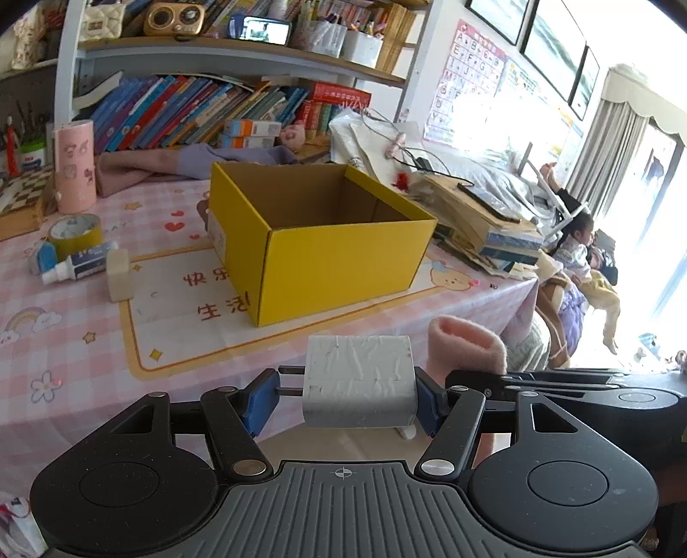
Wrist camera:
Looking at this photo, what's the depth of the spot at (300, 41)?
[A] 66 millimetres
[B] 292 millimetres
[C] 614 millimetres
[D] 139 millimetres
C
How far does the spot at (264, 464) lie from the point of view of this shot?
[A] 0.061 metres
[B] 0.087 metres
A
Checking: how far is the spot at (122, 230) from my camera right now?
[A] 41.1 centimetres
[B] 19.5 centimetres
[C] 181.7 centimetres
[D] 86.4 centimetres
A
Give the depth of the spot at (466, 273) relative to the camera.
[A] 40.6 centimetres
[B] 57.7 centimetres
B
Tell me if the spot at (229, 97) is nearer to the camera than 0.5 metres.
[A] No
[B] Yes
A
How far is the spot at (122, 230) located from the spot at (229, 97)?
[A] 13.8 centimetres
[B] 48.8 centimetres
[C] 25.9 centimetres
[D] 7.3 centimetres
B
